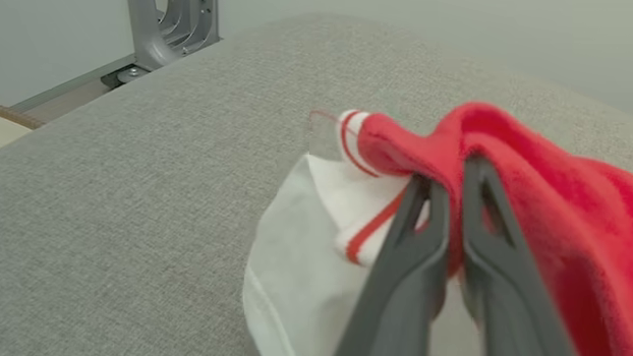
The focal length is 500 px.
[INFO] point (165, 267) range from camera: 0.25 meters
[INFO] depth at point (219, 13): 0.95 meters
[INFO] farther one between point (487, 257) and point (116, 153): Point (116, 153)
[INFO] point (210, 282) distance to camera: 0.24 meters
